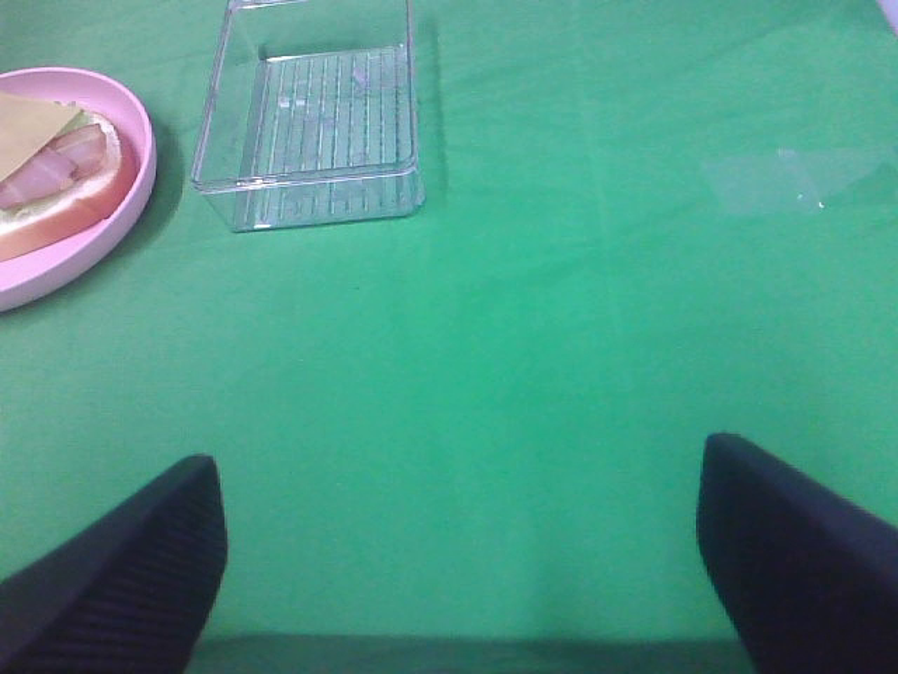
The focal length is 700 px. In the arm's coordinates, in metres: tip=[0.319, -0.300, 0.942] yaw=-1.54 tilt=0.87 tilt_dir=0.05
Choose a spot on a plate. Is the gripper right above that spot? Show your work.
Plate: at (32, 274)
Spot straight below the gripper: (449, 619)
Gap right in the image ≈ -0.232 m
Gap up in the image ≈ 0.180 m
Image right, in the arm's axes = (cos(yaw), sin(yaw)) = (cos(-1.54), sin(-1.54)) = (0.031, -1.000)
Image up, in the arm's axes = (-sin(yaw), cos(yaw)) = (1.000, 0.031)
Move = gap right × image right + gap up × image up = -0.232 × (0.031, -1.000) + 0.180 × (1.000, 0.031) = (0.173, 0.238) m
Target = tip + move = (0.319, -0.300) + (0.173, 0.238) = (0.492, -0.062) m
Length of the move = √(0.173² + 0.238²) = 0.294 m
Lined up (within 0.02 m)? 0.294 ≥ 0.02, so no
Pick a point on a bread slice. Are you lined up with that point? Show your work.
Bread slice: at (42, 223)
Spot straight below the gripper: (449, 619)
Gap right in the image ≈ -0.247 m
Gap up in the image ≈ 0.228 m
Image right, in the arm's axes = (cos(yaw), sin(yaw)) = (cos(-1.54), sin(-1.54)) = (0.031, -1.000)
Image up, in the arm's axes = (-sin(yaw), cos(yaw)) = (1.000, 0.031)
Move = gap right × image right + gap up × image up = -0.247 × (0.031, -1.000) + 0.228 × (1.000, 0.031) = (0.220, 0.254) m
Target = tip + move = (0.319, -0.300) + (0.220, 0.254) = (0.539, -0.046) m
Length of the move = √(0.220² + 0.254²) = 0.336 m
Lined up (within 0.02 m)? 0.336 ≥ 0.02, so no
